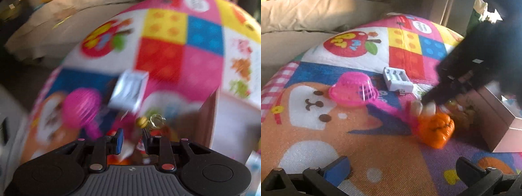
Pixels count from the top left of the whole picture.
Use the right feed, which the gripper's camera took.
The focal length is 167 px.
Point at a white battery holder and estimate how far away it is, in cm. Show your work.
Position in the image: (398, 79)
Edges: (383, 78), (413, 83)
Size in pixels = √((413 − 383)² + (83 − 78)²) = 30 px
Physical size ≈ 6.0 cm
Distance = focal length × physical size / size in pixels = 167 × 6.0 / 30 = 33.4 cm
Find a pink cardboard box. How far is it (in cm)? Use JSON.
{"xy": [507, 124], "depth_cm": 20.6}
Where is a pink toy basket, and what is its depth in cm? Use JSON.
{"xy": [354, 89], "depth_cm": 23.6}
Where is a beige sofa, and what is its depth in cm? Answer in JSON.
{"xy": [289, 21], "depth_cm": 85.6}
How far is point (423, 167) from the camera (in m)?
0.179
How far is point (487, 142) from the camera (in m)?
0.243
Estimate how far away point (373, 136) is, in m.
0.198
